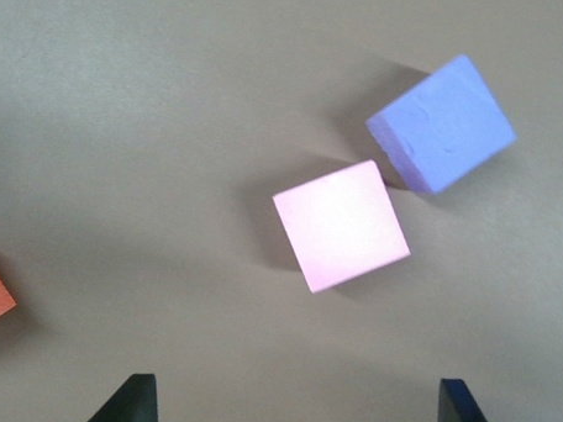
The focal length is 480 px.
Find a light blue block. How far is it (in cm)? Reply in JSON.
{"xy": [446, 124], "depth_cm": 27.4}
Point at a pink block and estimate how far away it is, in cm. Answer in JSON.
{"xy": [340, 221], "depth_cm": 27.0}
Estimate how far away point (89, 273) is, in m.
0.320
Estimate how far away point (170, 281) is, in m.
0.326
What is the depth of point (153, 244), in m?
0.322
